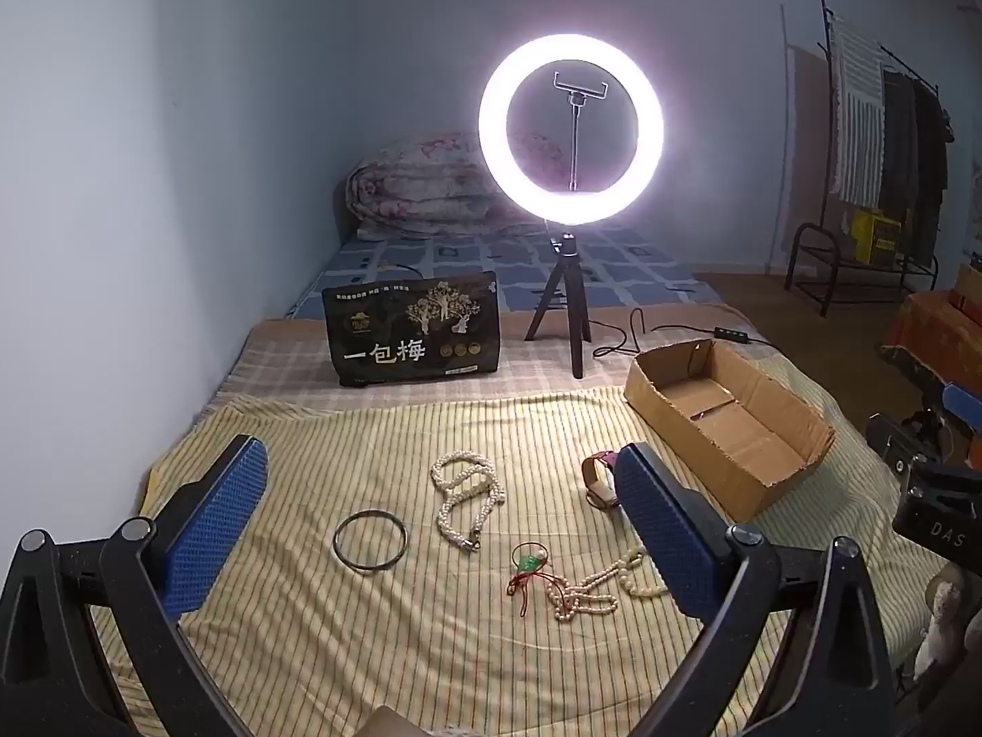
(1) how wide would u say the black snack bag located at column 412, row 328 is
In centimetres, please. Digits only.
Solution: 14.5
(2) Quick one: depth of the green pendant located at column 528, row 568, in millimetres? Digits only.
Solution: 321
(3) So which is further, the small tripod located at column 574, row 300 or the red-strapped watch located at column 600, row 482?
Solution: small tripod
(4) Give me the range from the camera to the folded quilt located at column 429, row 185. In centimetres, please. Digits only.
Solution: 126.9
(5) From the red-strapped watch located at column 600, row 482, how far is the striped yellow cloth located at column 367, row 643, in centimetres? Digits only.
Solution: 28.1
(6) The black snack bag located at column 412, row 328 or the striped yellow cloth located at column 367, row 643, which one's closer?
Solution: striped yellow cloth
